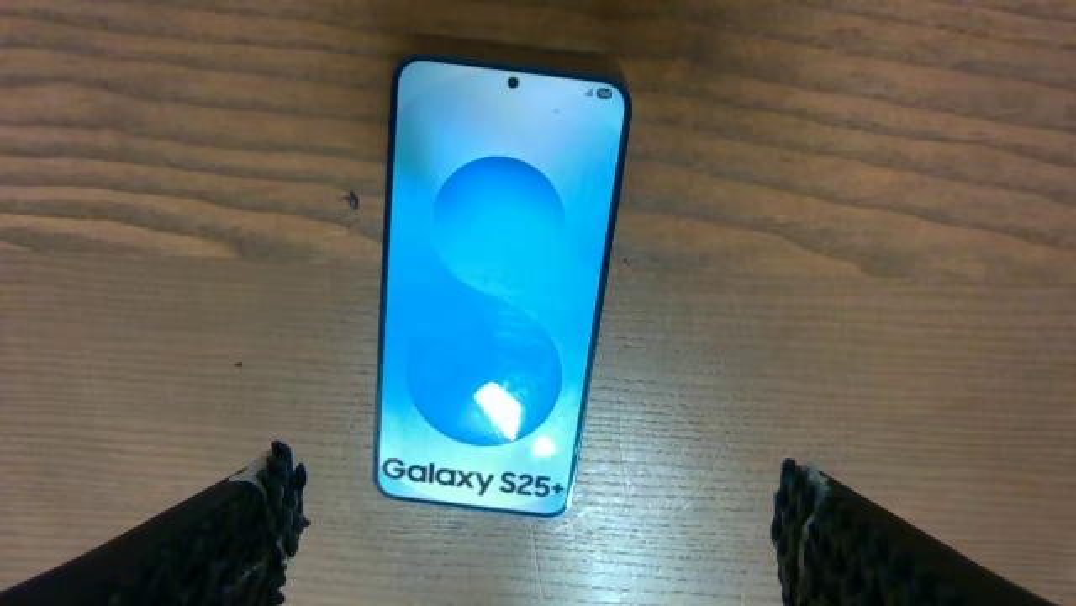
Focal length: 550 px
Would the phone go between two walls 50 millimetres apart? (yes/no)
no
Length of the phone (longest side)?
around 155 millimetres
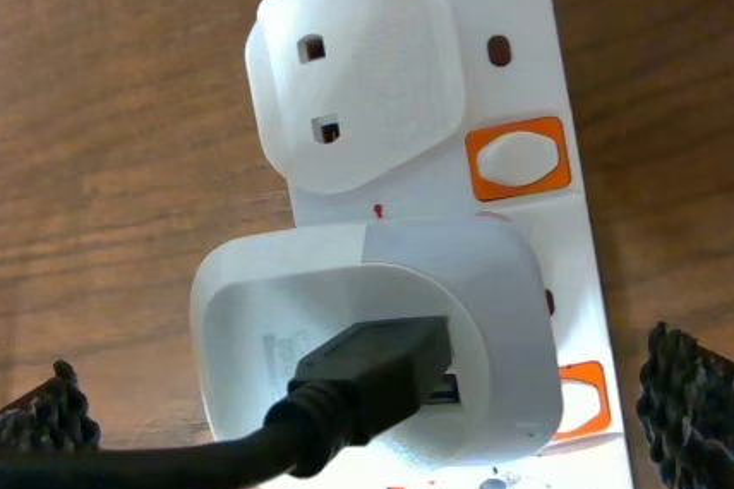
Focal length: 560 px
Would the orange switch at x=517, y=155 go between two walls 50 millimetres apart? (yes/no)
yes
